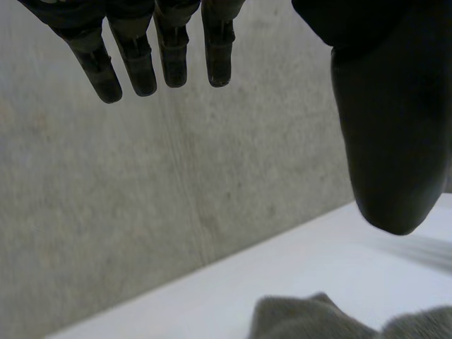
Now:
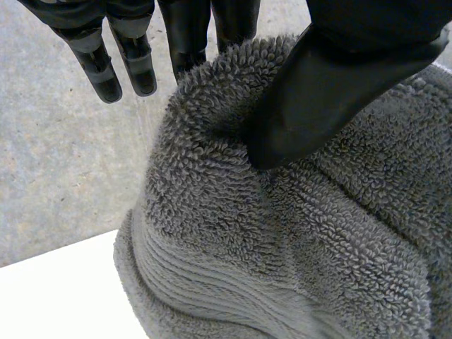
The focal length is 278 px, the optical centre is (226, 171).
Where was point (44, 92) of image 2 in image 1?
[89, 160]
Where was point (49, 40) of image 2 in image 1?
[94, 111]
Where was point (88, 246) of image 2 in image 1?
[134, 308]
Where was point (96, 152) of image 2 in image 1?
[138, 211]
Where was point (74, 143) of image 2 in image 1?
[117, 205]
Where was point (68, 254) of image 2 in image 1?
[115, 318]
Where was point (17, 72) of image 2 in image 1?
[66, 144]
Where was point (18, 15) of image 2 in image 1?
[67, 92]
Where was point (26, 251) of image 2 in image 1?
[75, 316]
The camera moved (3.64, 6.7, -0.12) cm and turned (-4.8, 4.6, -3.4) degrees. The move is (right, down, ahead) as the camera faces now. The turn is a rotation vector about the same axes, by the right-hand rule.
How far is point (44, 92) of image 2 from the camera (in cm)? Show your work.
In image 1: (89, 160)
Lens distortion: small
With the camera's turn undone = (89, 160) rotated by (4.8, -4.6, 3.4) degrees = (60, 126)
Disparity in y = 126 - 92 = 34 px
Pixels from centre = 126 - 171 = -45 px
Depth = (focal length * move down - pixels from centre * move ahead) / disparity = (278 * 6.7 - (-45) * (-0.12)) / 34 = (1862.6 - 5.4) / 34 = 1857.2 / 34 = 54.6 cm
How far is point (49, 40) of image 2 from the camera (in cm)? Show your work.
In image 1: (94, 111)
Lens distortion: small
With the camera's turn undone = (94, 111) rotated by (4.8, -4.6, 3.4) degrees = (67, 74)
Disparity in y = 74 - 40 = 34 px
Pixels from centre = 74 - 171 = -97 px
Depth = (focal length * move down - pixels from centre * move ahead) / disparity = (278 * 6.7 - (-97) * (-0.12)) / 34 = (1862.6 - 11.64) / 34 = 1850.96 / 34 = 54.4 cm
